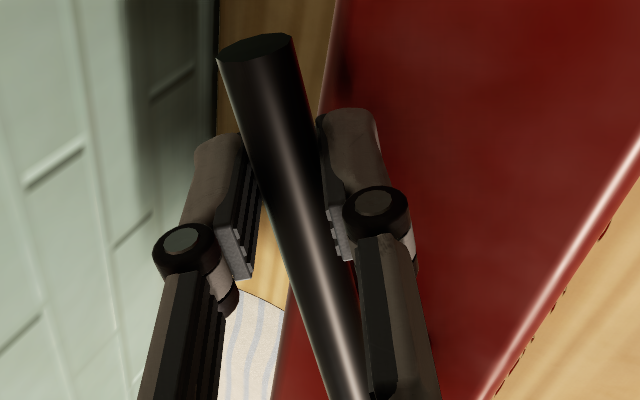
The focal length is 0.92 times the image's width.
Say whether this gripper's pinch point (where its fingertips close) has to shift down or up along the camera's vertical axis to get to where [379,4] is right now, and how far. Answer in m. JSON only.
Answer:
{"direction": "up", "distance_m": 0.041}

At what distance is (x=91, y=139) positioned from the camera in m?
0.43

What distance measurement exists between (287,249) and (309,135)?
0.096ft

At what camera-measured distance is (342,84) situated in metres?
0.15

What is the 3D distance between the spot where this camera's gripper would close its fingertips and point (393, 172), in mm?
37

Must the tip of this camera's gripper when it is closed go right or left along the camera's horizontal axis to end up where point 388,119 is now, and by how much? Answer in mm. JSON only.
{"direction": "right", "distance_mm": 24}

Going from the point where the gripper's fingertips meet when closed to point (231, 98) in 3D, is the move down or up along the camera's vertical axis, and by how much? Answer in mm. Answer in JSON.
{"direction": "up", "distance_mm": 18}

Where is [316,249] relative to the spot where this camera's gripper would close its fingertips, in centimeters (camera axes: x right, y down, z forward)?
(0.6, 1.4, 0.9)

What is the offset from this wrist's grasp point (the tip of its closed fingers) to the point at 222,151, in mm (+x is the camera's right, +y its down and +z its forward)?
(-15, -8, 1)

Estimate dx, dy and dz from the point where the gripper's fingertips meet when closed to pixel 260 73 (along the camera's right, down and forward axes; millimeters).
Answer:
(-5, -22, -14)

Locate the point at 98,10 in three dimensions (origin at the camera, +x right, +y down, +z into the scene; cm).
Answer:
(-14.5, -12.4, 38.7)

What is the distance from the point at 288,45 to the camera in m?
0.12

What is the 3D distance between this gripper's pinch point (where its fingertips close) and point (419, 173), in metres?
0.04

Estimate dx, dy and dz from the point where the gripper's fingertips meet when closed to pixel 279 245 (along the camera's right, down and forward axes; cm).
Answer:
(-0.3, 1.4, 1.4)

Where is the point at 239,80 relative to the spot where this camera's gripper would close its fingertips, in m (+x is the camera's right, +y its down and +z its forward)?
(-0.009, -0.021, -0.013)

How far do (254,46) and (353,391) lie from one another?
0.10m

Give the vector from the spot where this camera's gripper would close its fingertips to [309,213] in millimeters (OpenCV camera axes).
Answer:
(4, 6, 4)

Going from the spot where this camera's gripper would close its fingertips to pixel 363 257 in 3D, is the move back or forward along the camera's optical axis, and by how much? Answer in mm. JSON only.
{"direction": "back", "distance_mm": 34}

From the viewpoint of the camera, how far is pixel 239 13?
49.0cm
